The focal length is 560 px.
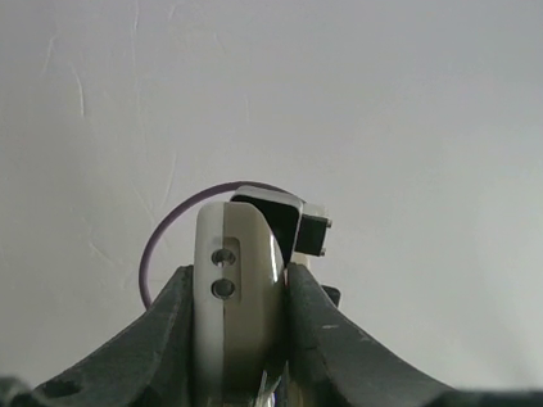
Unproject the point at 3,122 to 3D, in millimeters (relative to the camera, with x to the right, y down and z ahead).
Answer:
(-324, -98, 655)

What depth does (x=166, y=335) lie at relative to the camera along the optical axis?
95mm

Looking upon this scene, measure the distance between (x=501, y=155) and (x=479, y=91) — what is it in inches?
4.16

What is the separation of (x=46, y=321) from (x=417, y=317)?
549 mm

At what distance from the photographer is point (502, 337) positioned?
0.92 metres

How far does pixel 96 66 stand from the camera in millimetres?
679

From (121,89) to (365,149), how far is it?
0.34m

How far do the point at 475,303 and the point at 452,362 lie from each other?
4.16 inches

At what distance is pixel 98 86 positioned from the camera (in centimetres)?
68.3

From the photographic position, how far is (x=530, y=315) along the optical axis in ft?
3.04

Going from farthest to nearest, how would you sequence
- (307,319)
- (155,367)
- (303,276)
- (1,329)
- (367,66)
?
(367,66) → (1,329) → (303,276) → (307,319) → (155,367)

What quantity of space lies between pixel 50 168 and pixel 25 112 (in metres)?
0.07

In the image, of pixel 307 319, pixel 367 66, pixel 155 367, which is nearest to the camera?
pixel 155 367

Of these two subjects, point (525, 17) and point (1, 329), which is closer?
point (1, 329)

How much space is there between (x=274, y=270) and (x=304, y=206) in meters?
0.20

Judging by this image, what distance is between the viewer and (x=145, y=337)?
0.310ft

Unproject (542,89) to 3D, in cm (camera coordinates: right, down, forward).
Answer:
(40.2, -17.0, 83.8)

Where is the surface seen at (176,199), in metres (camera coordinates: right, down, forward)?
(-0.128, -0.005, 0.739)

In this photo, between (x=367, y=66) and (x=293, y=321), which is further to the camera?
(x=367, y=66)

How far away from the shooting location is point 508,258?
892mm

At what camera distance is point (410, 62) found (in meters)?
0.78

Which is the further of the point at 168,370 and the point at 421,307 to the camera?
the point at 421,307

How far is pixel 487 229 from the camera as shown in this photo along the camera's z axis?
0.87 meters
